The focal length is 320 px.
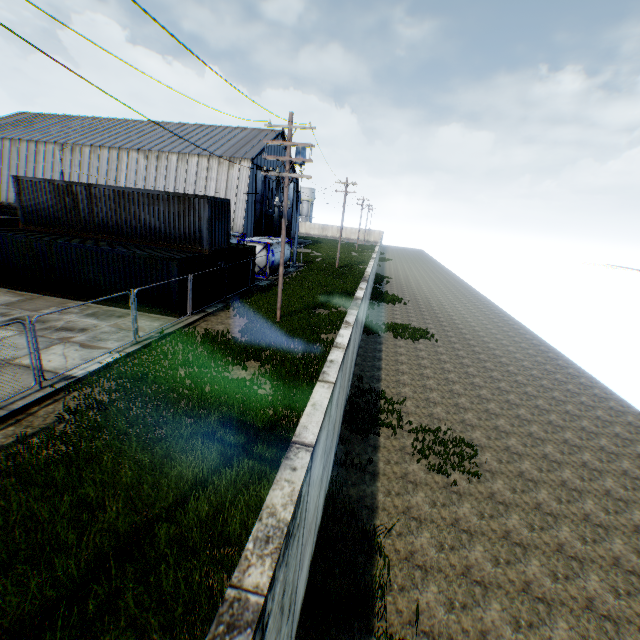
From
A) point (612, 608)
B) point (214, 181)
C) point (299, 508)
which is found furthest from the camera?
point (214, 181)

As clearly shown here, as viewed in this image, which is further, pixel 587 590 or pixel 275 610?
pixel 587 590

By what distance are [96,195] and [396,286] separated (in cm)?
2441

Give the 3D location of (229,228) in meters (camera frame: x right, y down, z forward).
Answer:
(-5.47, -5.53, 19.33)

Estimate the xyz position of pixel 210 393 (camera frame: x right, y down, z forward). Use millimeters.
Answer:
(-3443, 2311, 10062)

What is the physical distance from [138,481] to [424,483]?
632 centimetres

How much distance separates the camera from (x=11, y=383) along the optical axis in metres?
9.41

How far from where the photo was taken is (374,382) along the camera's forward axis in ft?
40.0

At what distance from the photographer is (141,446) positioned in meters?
7.44

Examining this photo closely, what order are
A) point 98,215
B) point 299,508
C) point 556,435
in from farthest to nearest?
point 98,215 > point 556,435 > point 299,508

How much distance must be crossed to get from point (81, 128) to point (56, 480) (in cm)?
6218

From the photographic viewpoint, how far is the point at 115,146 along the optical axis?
43188 millimetres

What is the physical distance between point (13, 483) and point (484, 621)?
862 centimetres

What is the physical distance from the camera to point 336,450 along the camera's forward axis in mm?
8008

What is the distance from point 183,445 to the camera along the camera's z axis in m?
7.84

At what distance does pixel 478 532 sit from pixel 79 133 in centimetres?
6474

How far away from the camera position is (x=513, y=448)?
927 centimetres

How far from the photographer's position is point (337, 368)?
4.45 meters

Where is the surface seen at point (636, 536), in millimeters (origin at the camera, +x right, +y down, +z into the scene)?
(6777, 4636, 6852)

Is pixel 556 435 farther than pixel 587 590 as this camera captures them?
Yes

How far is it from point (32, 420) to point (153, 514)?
5150 mm

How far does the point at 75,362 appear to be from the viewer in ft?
35.9

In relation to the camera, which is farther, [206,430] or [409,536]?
[206,430]
